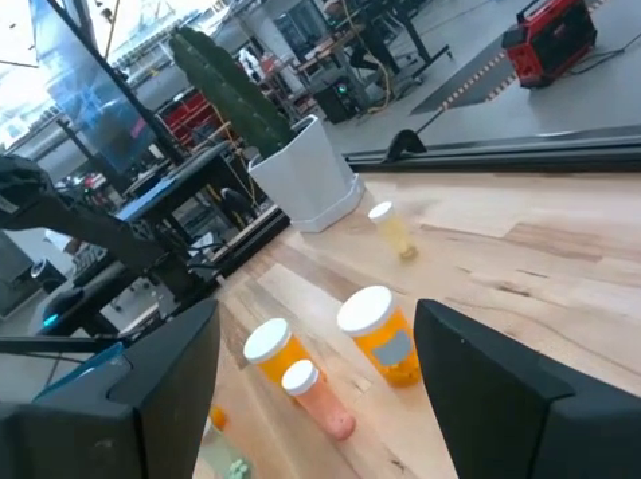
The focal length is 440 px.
Operator: Could you tell me the width of the plant pot? No need to be exact. Say it as you would aloud.
Robot: twelve centimetres
Operator: From this vantage point, how far off is the bottle at x=304, y=384? No need to be exact. Say it as you would aloud.
Robot: thirty centimetres
